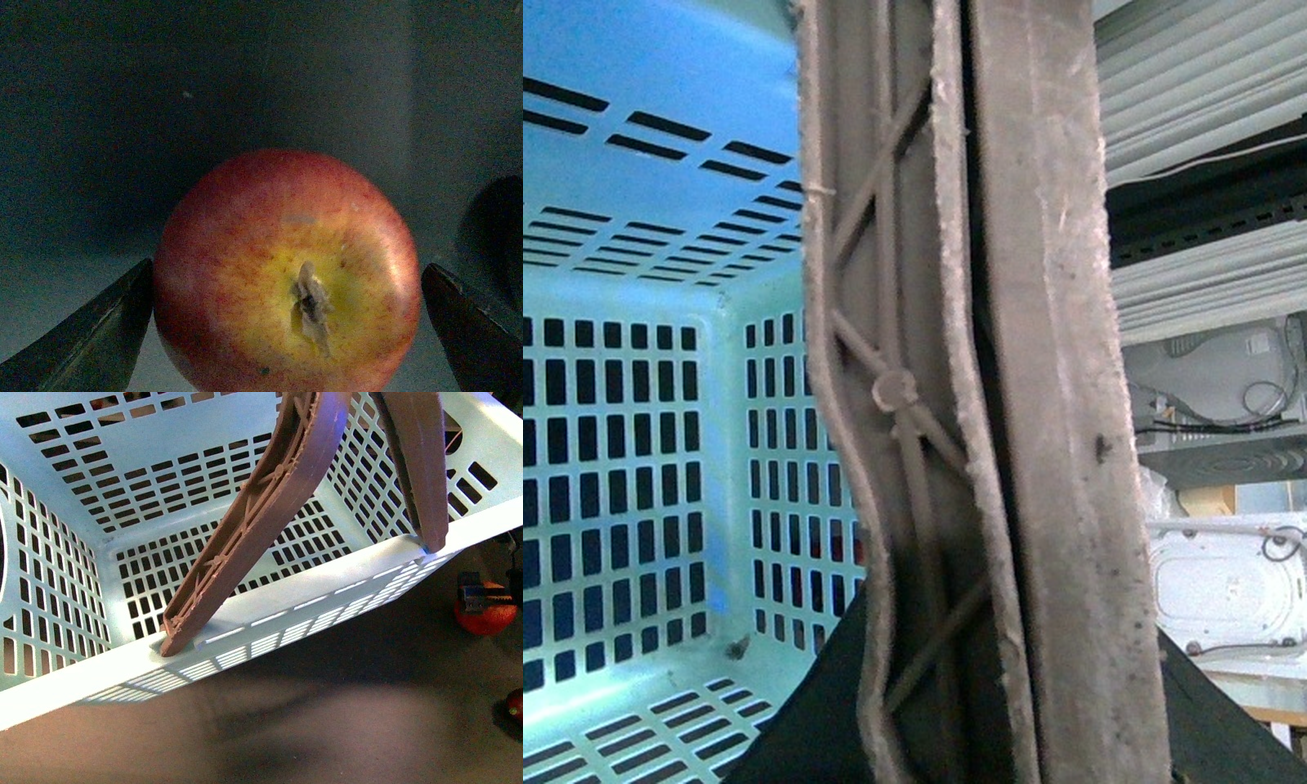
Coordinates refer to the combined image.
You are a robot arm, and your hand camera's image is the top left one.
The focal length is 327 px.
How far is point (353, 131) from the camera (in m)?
0.14
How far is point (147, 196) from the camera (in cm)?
13.3
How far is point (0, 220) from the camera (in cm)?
12.7
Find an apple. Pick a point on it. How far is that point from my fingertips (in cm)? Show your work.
Where the fingertips would meet: at (287, 272), depth ≈ 10.0 cm
Apple: at (286, 278), depth ≈ 7.2 cm
Forward = object depth - fingertip depth = 7.2 - 10.0 = -2.8 cm
Right of the fingertips ≈ -0.2 cm
Down from the fingertips ≈ -0.5 cm
Distance = sqrt(forward^2 + right^2 + down^2) = sqrt((-2.8)^2 + (-0.2)^2 + (-0.5)^2) = 2.9 cm
